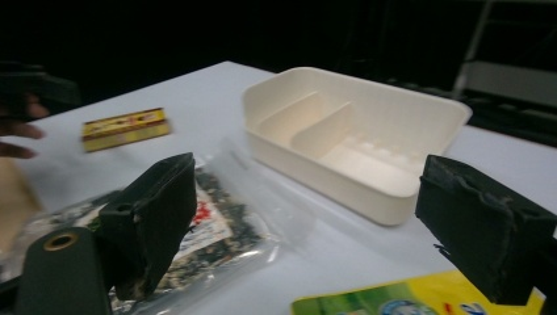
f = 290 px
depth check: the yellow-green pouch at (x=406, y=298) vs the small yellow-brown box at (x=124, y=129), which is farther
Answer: The small yellow-brown box is further away.
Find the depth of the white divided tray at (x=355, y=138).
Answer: Around 0.408 metres.
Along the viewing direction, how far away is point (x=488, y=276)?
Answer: About 0.065 metres.
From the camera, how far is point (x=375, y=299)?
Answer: Somewhere near 0.211 metres.
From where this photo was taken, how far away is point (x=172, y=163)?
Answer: Somewhere near 0.082 metres.
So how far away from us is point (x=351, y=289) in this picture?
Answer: Maybe 0.225 metres.
